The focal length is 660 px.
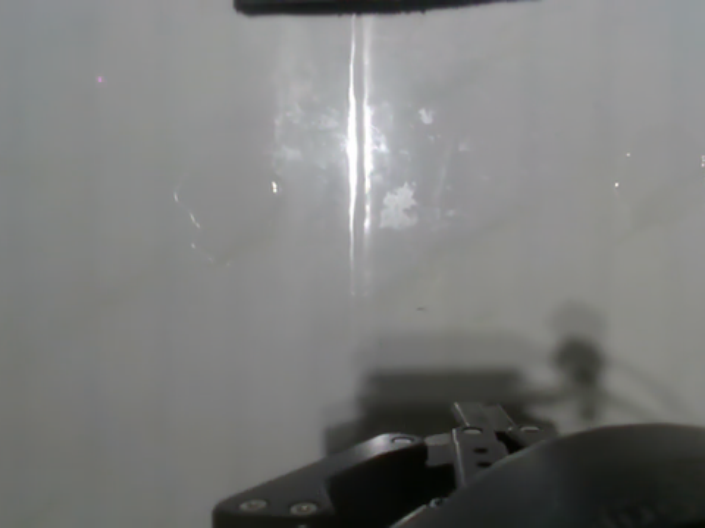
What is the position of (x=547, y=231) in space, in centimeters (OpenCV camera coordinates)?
(12.2, -2.1, 41.4)

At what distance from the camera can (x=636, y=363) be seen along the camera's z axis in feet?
1.358

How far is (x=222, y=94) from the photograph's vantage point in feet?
1.359

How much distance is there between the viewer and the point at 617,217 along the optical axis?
16.26 inches

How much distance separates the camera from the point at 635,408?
0.414 m

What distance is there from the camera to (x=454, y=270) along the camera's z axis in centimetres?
41.5

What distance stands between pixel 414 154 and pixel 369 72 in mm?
58

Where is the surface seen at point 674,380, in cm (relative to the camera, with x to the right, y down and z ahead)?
(20.2, 7.3, 41.4)

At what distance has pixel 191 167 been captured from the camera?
0.415 meters

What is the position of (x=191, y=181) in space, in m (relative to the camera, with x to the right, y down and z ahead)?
(-0.100, -0.052, 0.416)

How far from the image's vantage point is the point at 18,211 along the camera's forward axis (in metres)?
0.418

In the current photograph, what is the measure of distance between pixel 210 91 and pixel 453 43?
0.502ft

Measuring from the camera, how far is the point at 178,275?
1.368ft

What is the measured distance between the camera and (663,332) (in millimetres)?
414

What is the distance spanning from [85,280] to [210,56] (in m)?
0.160

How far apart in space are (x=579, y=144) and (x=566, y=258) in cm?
7.2

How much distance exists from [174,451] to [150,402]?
0.034 m

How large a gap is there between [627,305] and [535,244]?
69 mm
